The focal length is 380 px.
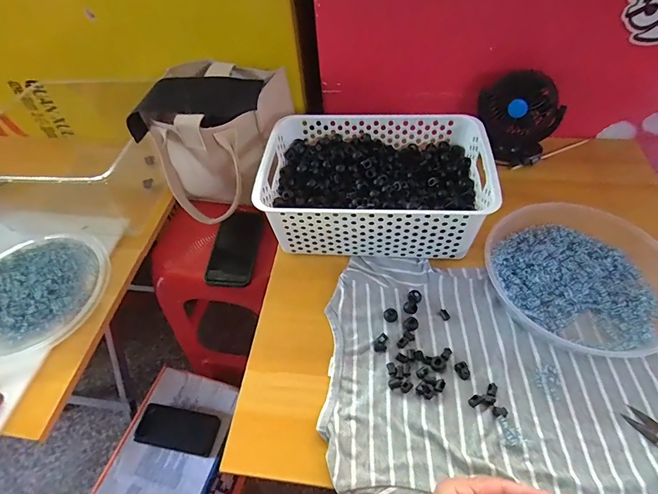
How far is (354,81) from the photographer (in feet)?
2.234

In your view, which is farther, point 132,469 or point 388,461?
point 132,469

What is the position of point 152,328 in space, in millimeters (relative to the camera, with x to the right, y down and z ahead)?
(-501, 233, 1087)

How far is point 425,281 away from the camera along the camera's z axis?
523mm

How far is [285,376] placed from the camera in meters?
0.461

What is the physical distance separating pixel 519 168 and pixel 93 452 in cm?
114.3

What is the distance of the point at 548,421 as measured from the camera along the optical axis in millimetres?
413

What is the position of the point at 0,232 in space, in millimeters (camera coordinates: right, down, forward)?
(-585, -26, 681)

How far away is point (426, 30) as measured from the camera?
60.7 cm

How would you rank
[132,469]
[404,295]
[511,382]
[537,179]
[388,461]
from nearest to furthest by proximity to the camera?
[388,461]
[511,382]
[404,295]
[537,179]
[132,469]

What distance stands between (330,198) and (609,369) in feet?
1.334

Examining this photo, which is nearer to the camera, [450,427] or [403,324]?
[450,427]

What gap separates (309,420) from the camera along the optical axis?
1.431 feet

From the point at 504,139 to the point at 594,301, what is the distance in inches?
12.43

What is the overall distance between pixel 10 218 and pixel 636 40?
1073 millimetres

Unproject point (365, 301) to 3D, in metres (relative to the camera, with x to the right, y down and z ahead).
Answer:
(0.049, 0.073, 0.509)

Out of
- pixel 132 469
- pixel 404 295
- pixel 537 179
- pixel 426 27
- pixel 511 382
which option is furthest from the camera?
pixel 132 469

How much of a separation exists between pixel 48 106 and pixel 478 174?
2.873 ft

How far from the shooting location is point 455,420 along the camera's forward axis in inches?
16.54

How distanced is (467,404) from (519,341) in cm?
10.7

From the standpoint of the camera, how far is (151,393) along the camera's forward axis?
2.657 ft

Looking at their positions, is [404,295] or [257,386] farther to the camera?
[404,295]

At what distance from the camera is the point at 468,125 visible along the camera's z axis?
1.849 ft
